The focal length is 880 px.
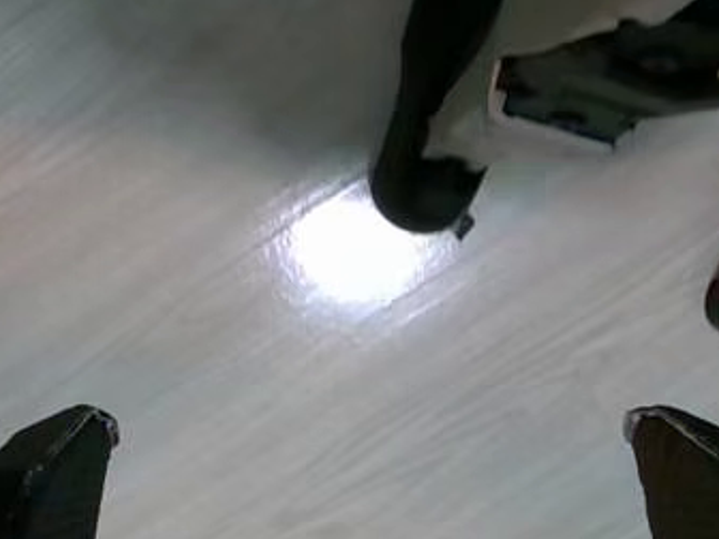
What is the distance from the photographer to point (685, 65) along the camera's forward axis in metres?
0.27

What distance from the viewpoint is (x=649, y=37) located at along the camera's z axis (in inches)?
10.03

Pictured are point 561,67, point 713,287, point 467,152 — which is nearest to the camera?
point 561,67

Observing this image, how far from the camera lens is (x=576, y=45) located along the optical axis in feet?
0.88

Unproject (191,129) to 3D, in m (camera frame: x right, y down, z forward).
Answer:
(-0.102, -0.084, 0.524)

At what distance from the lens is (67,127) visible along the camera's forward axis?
515 millimetres

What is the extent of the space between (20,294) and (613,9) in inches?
16.37

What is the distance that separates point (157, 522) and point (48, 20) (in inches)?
13.19

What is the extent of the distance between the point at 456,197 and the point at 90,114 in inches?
8.87

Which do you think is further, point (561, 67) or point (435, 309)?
point (435, 309)

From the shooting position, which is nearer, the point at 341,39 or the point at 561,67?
the point at 561,67

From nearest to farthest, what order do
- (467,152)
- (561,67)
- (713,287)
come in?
1. (561,67)
2. (467,152)
3. (713,287)

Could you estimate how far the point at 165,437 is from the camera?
1.877 ft

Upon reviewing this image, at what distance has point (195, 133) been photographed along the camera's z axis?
1.721ft

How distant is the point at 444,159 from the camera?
1.682 ft

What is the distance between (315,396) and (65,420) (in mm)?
487

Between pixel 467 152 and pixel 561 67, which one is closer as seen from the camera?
pixel 561 67

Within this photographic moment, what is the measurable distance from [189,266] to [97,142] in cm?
9.3

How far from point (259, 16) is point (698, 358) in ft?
1.21

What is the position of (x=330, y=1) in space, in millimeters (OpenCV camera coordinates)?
(-18, -156, 517)

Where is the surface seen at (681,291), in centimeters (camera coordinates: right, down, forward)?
(21.4, 1.5, 58.6)

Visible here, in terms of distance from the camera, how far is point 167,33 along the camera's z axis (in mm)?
510

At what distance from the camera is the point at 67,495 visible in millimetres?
87
